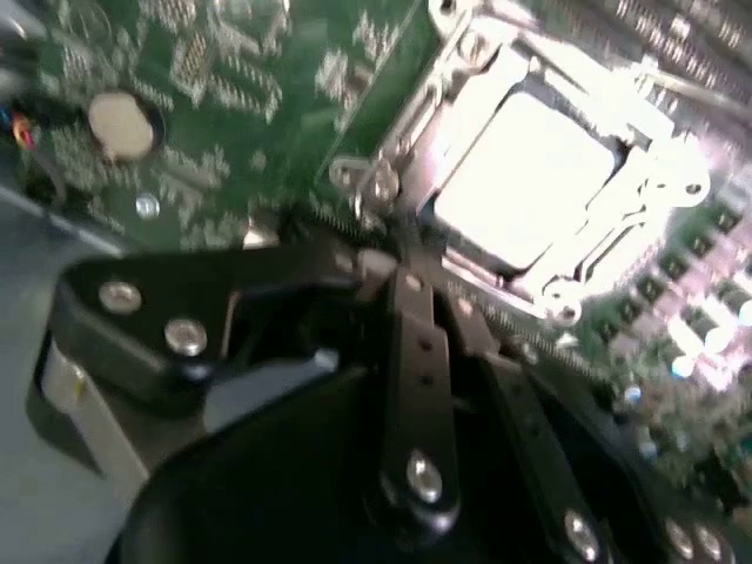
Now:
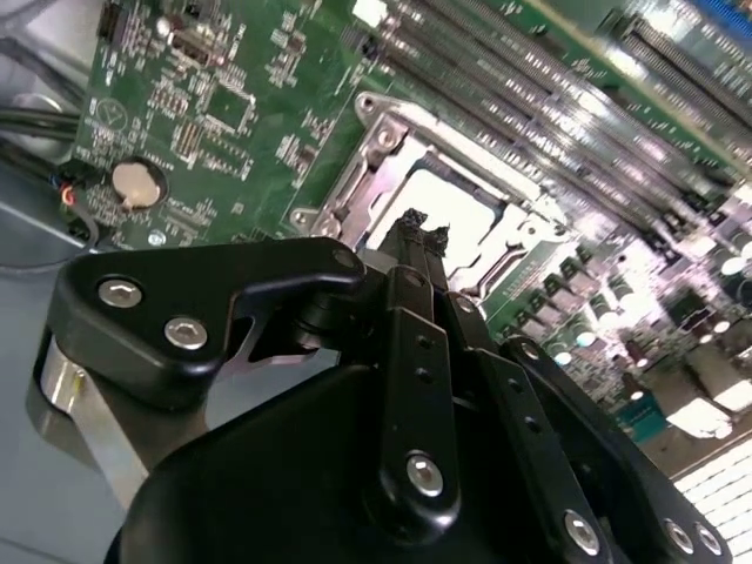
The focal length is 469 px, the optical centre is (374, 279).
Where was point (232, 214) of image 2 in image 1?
[250, 169]
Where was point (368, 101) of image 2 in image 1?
[447, 2]
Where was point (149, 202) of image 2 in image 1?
[139, 154]
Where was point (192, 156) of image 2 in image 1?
[198, 85]
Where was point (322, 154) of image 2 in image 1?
[379, 79]
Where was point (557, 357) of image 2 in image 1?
[676, 364]
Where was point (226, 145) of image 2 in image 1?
[245, 67]
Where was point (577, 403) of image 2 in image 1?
on the gripper
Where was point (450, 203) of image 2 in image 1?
[554, 145]
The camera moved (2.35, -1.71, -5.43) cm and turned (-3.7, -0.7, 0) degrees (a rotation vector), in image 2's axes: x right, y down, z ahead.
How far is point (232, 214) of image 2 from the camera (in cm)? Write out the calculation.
Match in image 1: (250, 169)
Lens distortion: small
With the camera's turn undone = (250, 169) rotated by (3.7, 0.7, 0) degrees = (254, 137)
Shift in y = 137 − 214 = -77 px
Pixels from centre = 137 − 279 = -142 px
Depth = (focal length × move down − pixels from centre × move ahead) ÷ shift = (469 × (-1.71) − (-142) × (-5.43)) ÷ (-77) = (-801.99 − 771.06) ÷ (-77) = -1573.05 ÷ (-77) = 20.4 cm
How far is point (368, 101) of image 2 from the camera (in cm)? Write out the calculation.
Match in image 1: (447, 2)
Lens distortion: small
With the camera's turn undone = (447, 2) rotated by (3.7, 0.7, 0) degrees = (456, -41)
Shift in y = -41 − 101 = -142 px
Pixels from centre = -41 − 279 = -320 px
Depth = (focal length × move down − pixels from centre × move ahead) ÷ shift = (469 × (-1.71) − (-320) × (-5.43)) ÷ (-142) = (-801.99 − 1737.6) ÷ (-142) = -2539.59 ÷ (-142) = 17.9 cm
